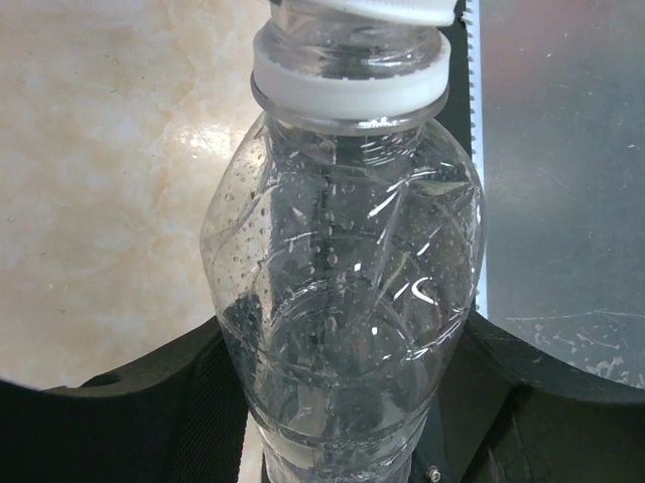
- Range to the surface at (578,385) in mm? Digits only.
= 69
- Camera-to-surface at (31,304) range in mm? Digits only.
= 227
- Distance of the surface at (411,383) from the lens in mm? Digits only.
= 96
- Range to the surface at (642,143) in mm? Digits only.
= 417
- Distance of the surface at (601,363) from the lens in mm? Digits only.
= 360
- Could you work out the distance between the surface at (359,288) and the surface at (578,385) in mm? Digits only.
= 42
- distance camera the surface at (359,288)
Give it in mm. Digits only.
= 86
